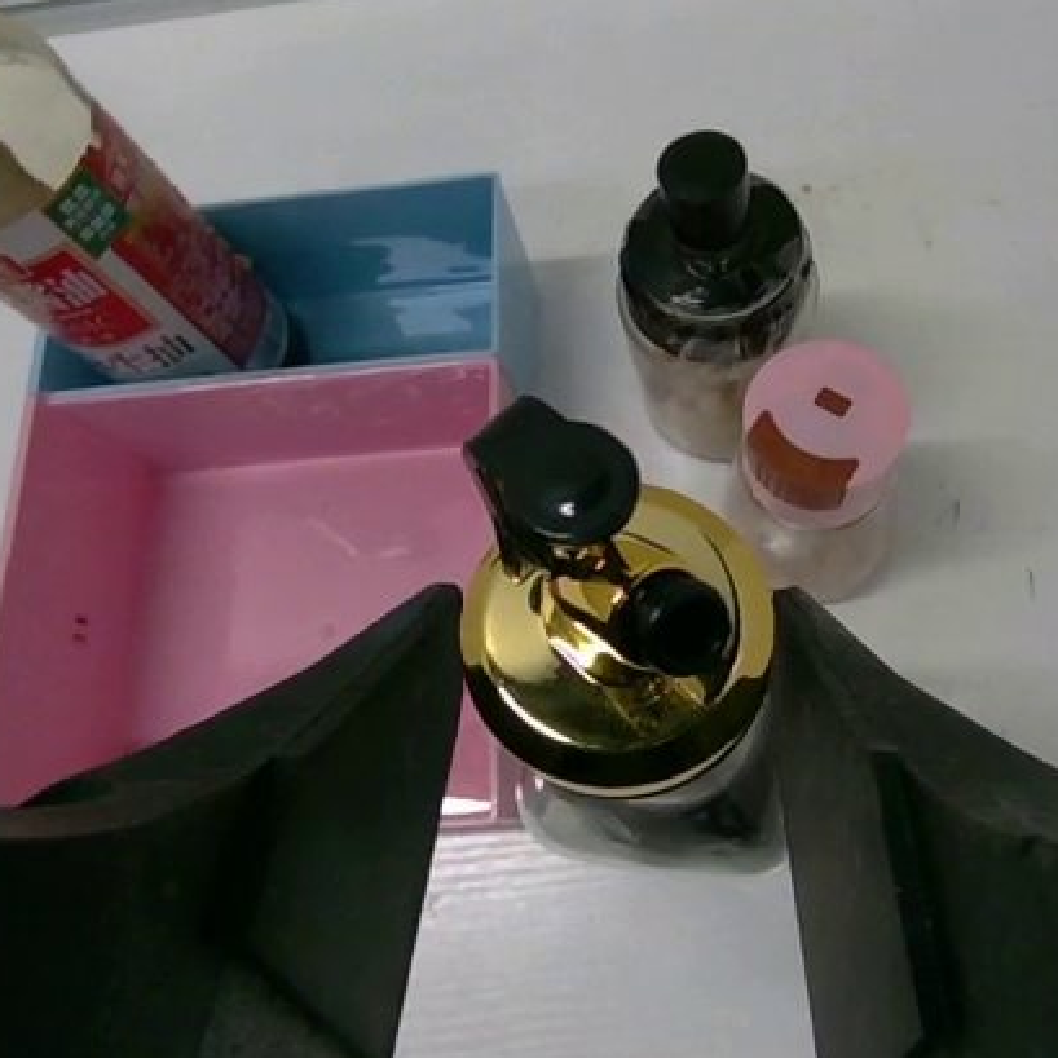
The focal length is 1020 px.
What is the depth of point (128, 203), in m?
0.30
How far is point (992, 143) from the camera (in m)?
0.43
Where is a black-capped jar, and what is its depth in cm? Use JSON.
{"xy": [717, 275], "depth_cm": 29.5}
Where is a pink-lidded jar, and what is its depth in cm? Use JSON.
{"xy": [826, 410], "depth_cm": 28.3}
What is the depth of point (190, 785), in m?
0.08
